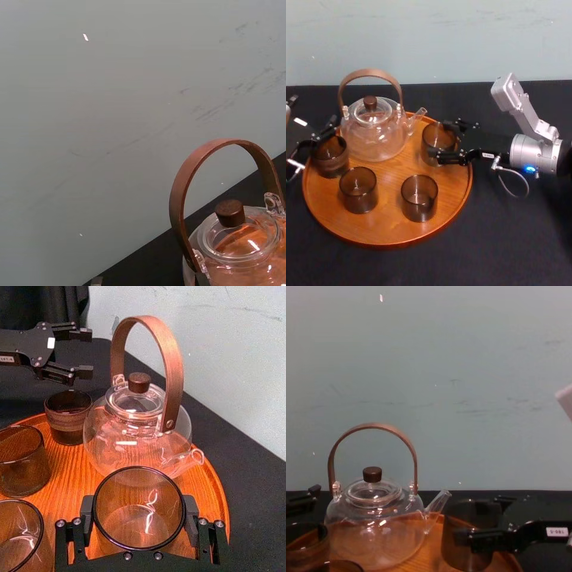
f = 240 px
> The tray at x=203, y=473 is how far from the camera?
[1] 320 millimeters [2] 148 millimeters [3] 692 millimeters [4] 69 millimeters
1
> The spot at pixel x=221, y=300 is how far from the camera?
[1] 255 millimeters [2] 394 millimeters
2
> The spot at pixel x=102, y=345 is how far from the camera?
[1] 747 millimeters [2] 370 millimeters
1
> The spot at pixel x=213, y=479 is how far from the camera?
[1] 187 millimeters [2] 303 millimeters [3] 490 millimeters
2
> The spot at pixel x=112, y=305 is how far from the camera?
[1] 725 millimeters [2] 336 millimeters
1
